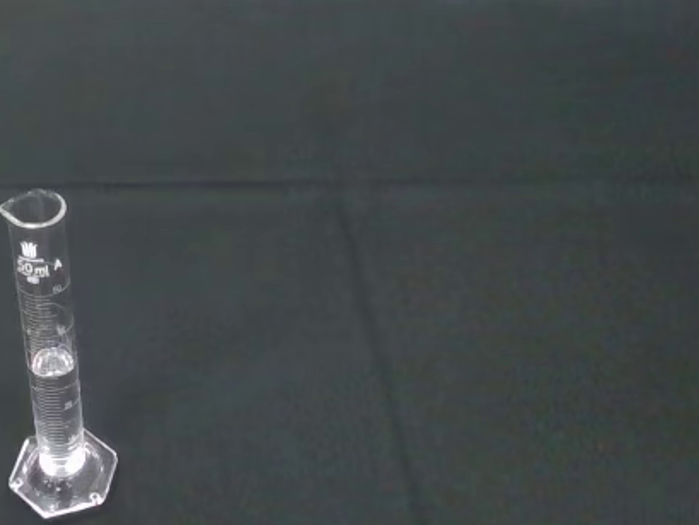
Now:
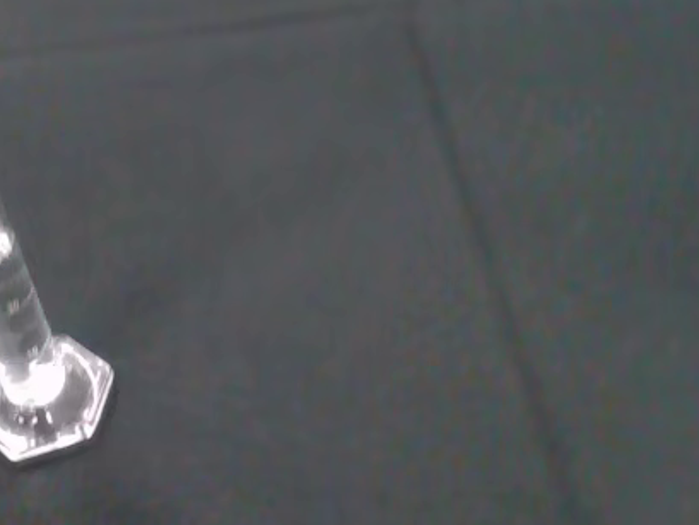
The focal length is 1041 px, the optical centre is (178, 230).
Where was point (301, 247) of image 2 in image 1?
[255, 372]
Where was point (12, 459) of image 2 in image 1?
[44, 516]
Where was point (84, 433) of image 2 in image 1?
[97, 501]
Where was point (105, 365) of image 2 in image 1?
[110, 450]
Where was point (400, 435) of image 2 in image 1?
[323, 518]
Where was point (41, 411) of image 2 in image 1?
[64, 482]
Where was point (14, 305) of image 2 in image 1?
[69, 403]
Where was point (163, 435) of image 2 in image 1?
[154, 506]
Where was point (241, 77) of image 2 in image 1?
[210, 231]
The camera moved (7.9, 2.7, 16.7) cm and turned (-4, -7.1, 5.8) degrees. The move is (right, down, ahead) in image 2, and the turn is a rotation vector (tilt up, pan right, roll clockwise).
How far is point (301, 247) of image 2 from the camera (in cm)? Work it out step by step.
Match in image 1: (255, 372)
Lens distortion: small
Corrected for the turn = (255, 372) rotated by (4, 7.1, -5.8) degrees = (396, 285)
Parallax in x = 396 - 301 = 95 px
Pixels from centre = 396 - 178 = 218 px
Depth = (focal length × move right - pixels from centre × move ahead) / parallax = (1041 × 7.9 - 218 × 16.7) / 95 = (8223.9 - 3640.6) / 95 = 4583.3 / 95 = 48.2 cm
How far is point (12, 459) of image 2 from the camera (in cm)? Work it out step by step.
Match in image 1: (44, 516)
Lens distortion: small
Corrected for the turn = (44, 516) rotated by (4, 7.1, -5.8) degrees = (200, 443)
Parallax in x = 200 - 12 = 188 px
Pixels from centre = 200 - 178 = 22 px
Depth = (focal length × move right - pixels from centre × move ahead) / parallax = (1041 × 7.9 - 22 × 16.7) / 188 = (8223.9 - 367.4) / 188 = 7856.5 / 188 = 41.8 cm
